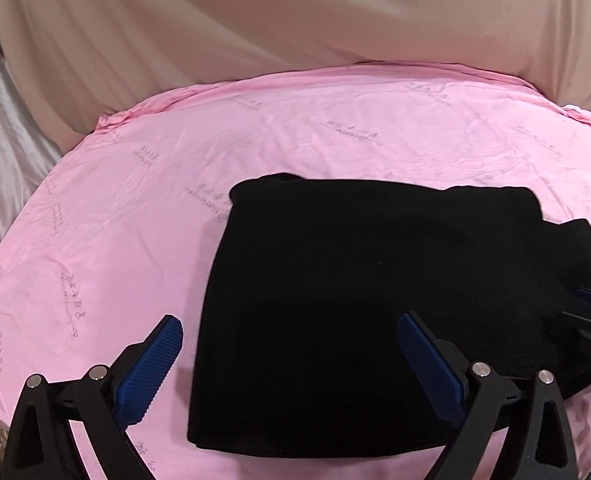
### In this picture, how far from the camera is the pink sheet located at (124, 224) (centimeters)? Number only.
30

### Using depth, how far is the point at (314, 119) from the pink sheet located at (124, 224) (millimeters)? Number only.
314

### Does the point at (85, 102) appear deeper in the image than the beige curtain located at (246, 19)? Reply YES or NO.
YES

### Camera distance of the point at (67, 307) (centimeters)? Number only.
23

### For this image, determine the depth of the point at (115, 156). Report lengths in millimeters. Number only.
455

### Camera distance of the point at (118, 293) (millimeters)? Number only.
234

